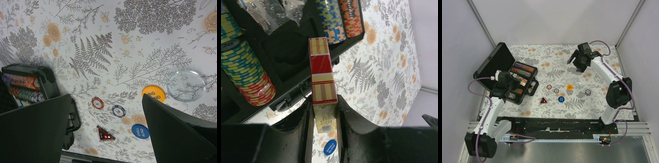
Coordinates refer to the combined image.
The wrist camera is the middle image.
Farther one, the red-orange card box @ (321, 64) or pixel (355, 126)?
red-orange card box @ (321, 64)

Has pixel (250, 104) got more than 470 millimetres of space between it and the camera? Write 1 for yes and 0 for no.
0

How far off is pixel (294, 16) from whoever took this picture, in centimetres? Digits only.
19.5

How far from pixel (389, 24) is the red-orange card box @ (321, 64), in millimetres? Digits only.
423

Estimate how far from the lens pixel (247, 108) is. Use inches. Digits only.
7.7

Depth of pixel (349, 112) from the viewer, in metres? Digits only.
0.099

